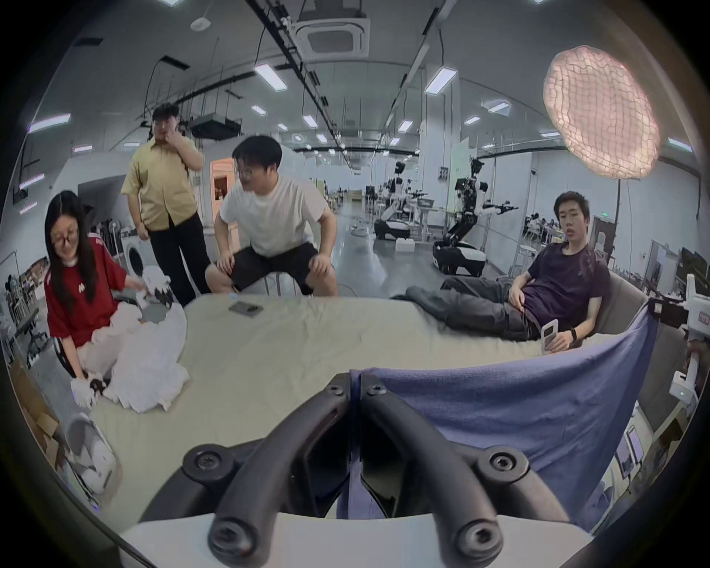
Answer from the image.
Query: Need depth of the spot at pixel <499, 287> from the camera. Roughly is fine.
Result: 94 centimetres.
Query: Need depth of the spot at pixel <503, 192> from the camera. Roughly is fine.
Result: 244 centimetres.
Query: Need depth of the spot at pixel <297, 399> from the camera. Roughly is fine.
Result: 48 centimetres.
